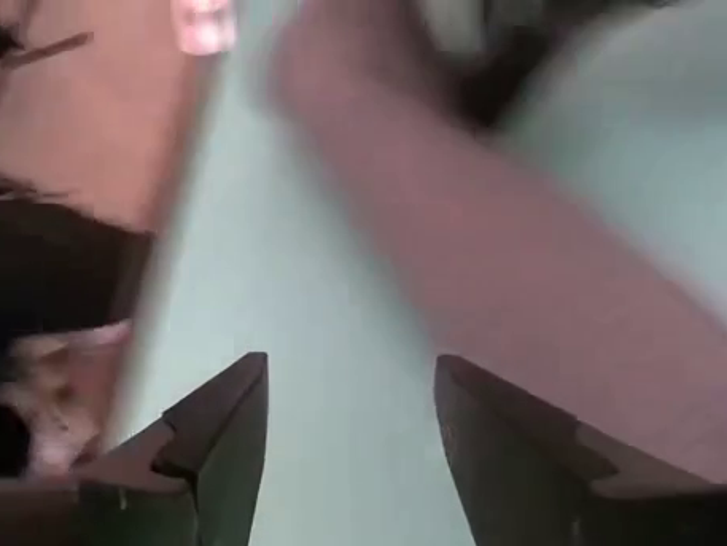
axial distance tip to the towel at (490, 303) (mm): 105
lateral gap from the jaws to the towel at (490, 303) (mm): 71 right
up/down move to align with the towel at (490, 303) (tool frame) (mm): 26 down
